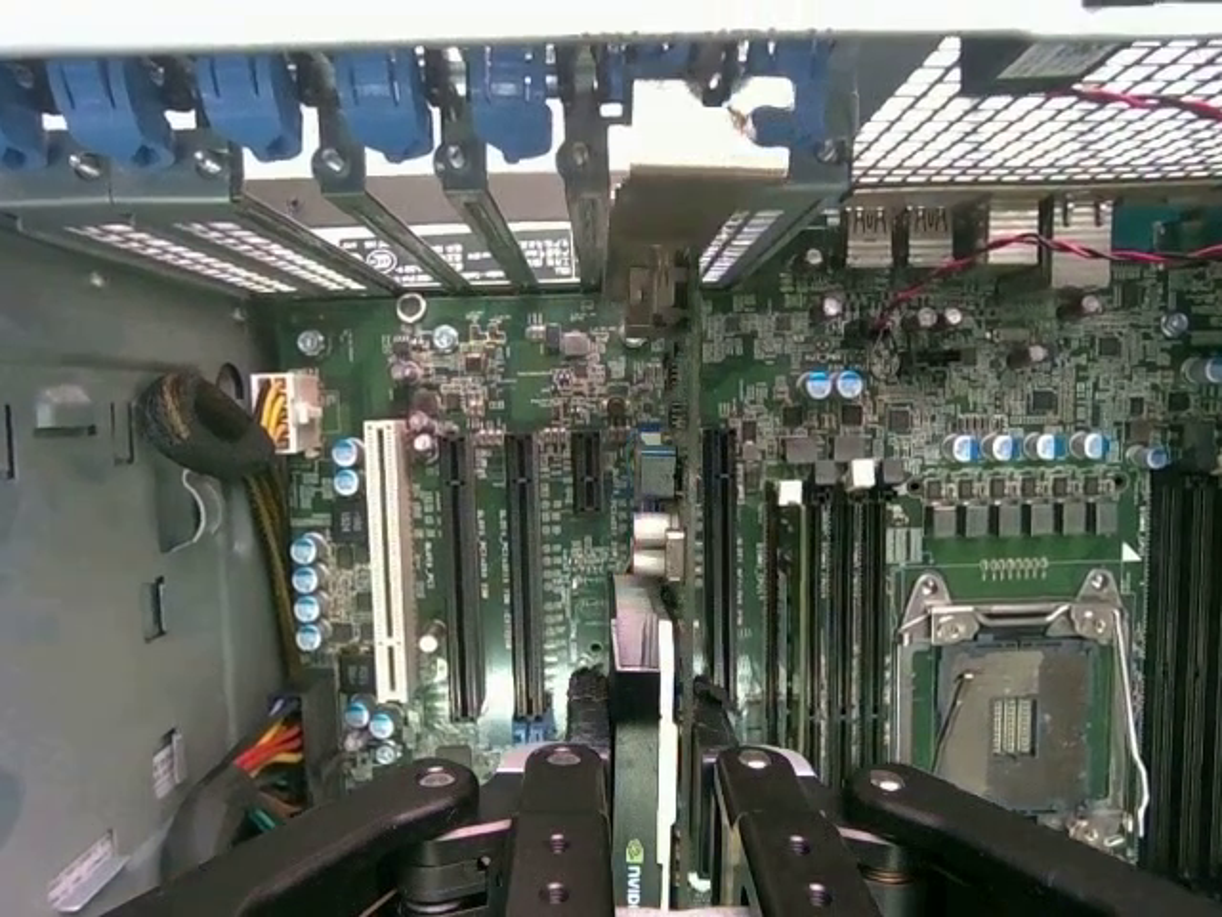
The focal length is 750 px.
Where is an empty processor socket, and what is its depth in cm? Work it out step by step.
Location: (1009, 709)
Opposite edges: (900, 693), (1121, 693)
Size in pixels = 1121 - 900 = 221 px
Actual size ≈ 7.3 cm
Depth = focal length * actual size / size in pixels = 750 * 7.3 / 221 = 24.8 cm
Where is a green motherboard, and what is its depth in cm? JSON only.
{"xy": [898, 384], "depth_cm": 23.5}
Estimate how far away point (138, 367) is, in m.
0.174
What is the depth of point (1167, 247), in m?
0.231
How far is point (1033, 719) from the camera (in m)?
0.242
